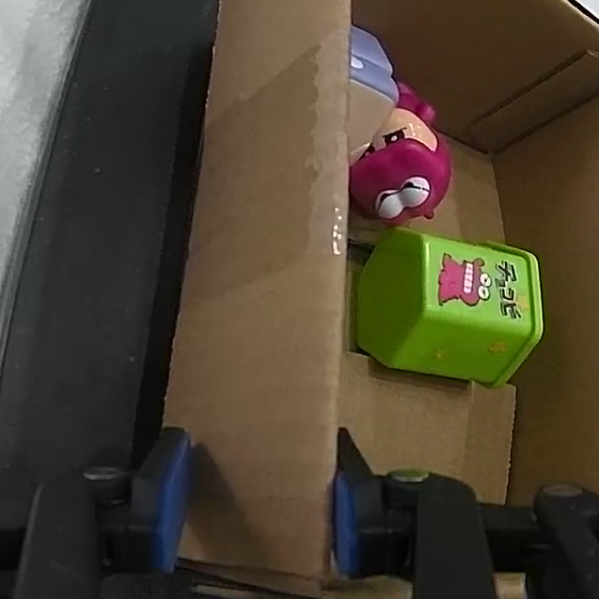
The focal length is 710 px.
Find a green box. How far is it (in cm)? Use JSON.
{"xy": [441, 306], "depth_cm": 21.7}
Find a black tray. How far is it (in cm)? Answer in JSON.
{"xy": [75, 386], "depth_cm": 20.1}
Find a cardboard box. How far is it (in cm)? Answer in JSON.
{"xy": [550, 110], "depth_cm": 27.6}
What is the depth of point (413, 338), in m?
0.222
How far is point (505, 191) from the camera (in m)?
0.300
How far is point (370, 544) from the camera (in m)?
0.103
